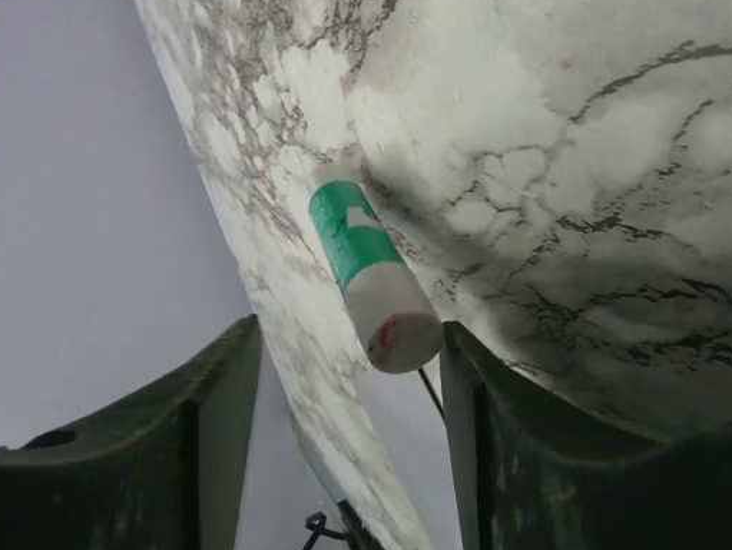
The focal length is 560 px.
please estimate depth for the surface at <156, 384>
The surface at <156, 384> sits about 10.4 cm away.
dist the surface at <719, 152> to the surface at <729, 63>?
Just about 1.2 cm.
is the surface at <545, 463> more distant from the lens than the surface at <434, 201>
no
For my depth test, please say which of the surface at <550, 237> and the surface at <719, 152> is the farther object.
Looks like the surface at <550, 237>.
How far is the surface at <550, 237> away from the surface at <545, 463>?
Best guess: 5.9 cm.
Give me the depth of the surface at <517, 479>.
The camera is 8.1 cm from the surface at <517, 479>.
